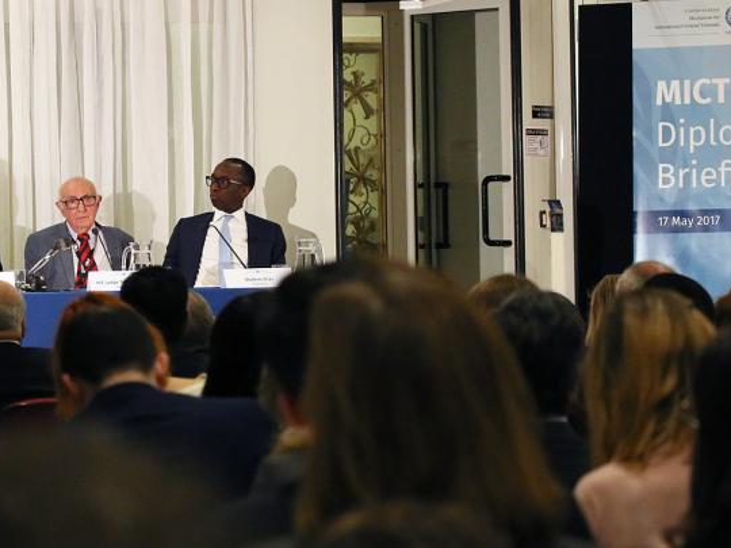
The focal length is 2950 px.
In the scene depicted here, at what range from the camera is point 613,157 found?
13.8 metres

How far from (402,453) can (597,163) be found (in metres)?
11.7

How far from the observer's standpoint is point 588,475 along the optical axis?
4127 mm

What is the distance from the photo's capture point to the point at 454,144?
56.4 ft

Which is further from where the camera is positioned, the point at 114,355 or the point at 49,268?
the point at 49,268

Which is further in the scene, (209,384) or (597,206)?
(597,206)

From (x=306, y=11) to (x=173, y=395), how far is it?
37.8ft

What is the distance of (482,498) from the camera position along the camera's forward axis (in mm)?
2255

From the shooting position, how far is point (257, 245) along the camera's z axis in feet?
48.0

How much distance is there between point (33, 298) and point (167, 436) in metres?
6.64

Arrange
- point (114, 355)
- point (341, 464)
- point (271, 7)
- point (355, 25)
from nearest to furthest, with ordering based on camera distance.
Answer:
point (341, 464) → point (114, 355) → point (271, 7) → point (355, 25)

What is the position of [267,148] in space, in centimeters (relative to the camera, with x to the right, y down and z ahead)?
(-55, -70, 1637)

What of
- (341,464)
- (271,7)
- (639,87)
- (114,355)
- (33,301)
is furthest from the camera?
(271,7)

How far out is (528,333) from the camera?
5010 millimetres

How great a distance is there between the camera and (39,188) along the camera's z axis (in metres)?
15.7

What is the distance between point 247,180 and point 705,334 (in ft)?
34.5

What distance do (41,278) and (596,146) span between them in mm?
2921

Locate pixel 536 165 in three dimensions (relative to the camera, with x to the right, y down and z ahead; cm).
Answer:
(94, -59, 1612)

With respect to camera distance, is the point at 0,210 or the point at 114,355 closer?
the point at 114,355

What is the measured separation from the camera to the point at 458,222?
57.1ft

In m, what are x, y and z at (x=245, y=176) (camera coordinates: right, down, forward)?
(-0.60, -0.49, 14.78)

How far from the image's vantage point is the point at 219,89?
53.1ft

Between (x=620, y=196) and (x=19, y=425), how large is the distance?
12.4m
